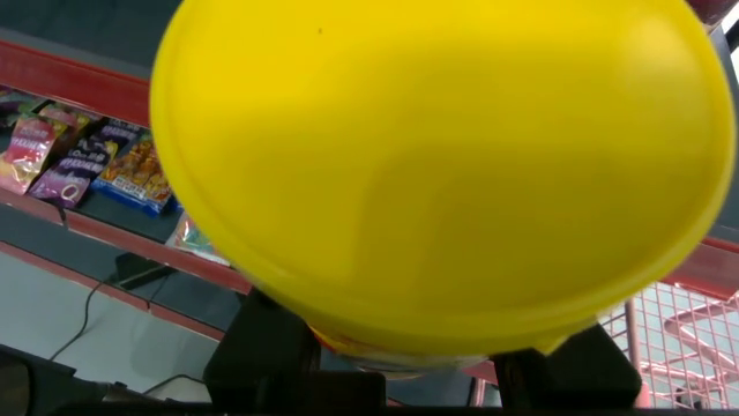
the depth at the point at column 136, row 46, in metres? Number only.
0.319
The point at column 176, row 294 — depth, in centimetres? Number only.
104.4
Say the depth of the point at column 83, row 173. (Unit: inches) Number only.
29.3
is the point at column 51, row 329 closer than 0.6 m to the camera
No.
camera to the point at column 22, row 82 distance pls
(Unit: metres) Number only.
0.339
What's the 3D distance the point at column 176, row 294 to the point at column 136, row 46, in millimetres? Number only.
878
